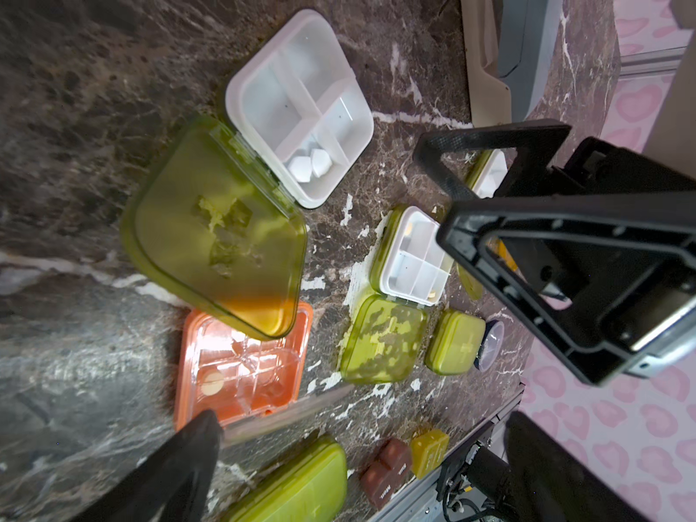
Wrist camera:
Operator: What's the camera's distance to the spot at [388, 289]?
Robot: 8.8 inches.
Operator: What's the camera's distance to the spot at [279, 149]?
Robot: 5.5 inches.
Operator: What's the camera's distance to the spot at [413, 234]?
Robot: 8.8 inches.
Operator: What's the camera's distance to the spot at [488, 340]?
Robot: 15.6 inches.
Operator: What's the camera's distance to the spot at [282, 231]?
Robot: 6.5 inches.
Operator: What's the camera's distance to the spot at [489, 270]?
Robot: 3.9 inches.
